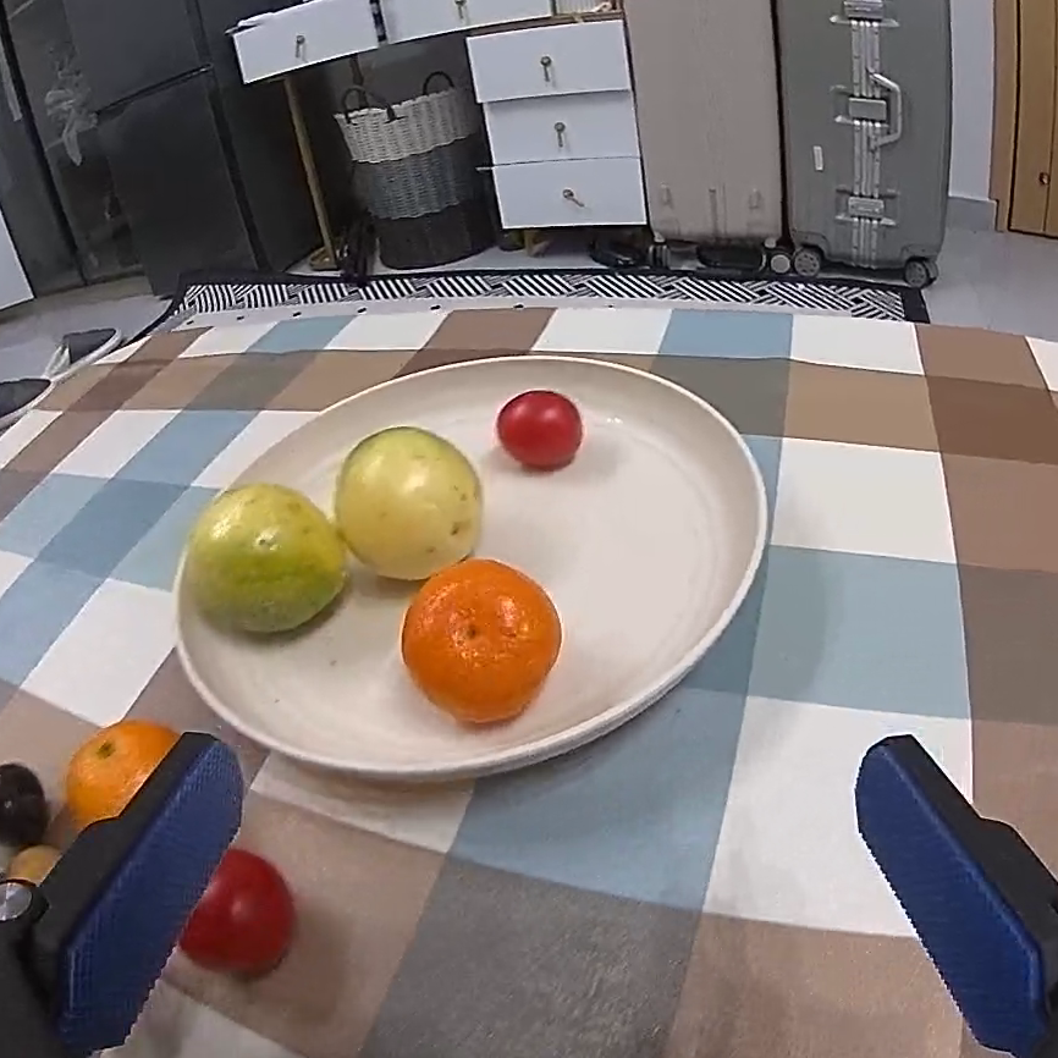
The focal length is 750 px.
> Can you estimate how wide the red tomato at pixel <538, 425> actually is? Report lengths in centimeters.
About 3.1 cm.
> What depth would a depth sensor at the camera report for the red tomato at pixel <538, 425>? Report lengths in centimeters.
Somewhere near 27.1 cm.
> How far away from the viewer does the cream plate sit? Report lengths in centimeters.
Roughly 25.0 cm from the viewpoint.
